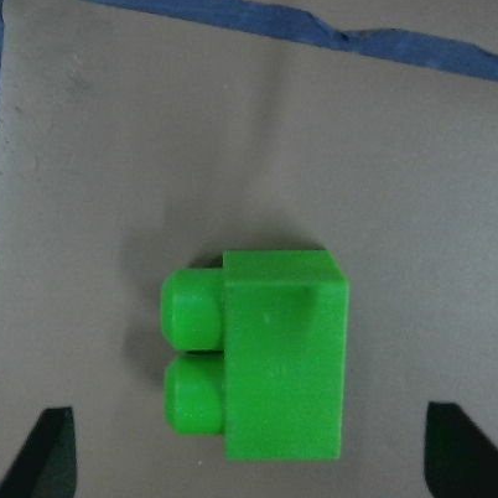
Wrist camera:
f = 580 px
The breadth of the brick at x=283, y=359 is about 5.5 cm.
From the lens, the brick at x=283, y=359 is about 17.8 cm away.
